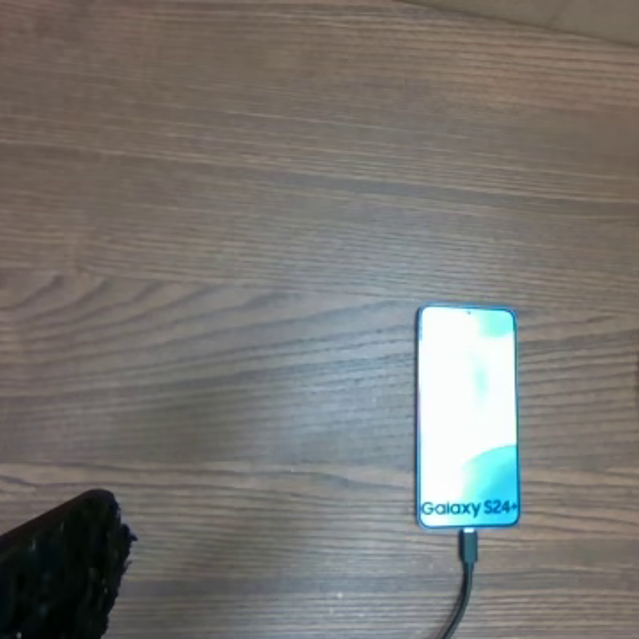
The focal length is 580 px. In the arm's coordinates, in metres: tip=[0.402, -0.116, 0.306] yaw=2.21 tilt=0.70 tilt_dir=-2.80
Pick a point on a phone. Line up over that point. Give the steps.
Phone: pixel (465, 334)
Spot straight below the gripper: (292, 463)
Offset right in the image ≈ 0.121 m
Offset up in the image ≈ 0.092 m
Image right, in the arm's axes = (cos(yaw), sin(yaw)) = (cos(2.21), sin(2.21)) = (-0.597, 0.803)
Image up, in the arm's axes = (-sin(yaw), cos(yaw)) = (-0.803, -0.597)
Move = offset right × image right + offset up × image up = 0.121 × (-0.597, 0.803) + 0.092 × (-0.803, -0.597) = (-0.146, 0.042) m
Goal = tip + move = (0.402, -0.116) + (-0.146, 0.042) = (0.256, -0.074) m
Distance to move = √((-0.146)² + 0.042²) = 0.152 m
Lined up to begin with (within 0.02 m)? 0.152 ≥ 0.02, so no
